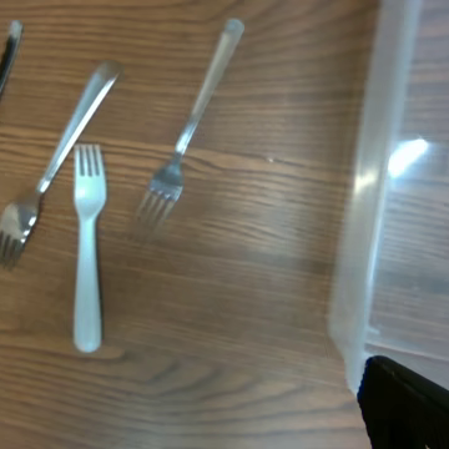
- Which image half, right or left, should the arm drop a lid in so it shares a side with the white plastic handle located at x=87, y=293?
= left
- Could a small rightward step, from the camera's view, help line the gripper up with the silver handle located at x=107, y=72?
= no
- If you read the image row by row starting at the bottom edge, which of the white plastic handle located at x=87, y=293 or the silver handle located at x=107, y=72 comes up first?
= the white plastic handle
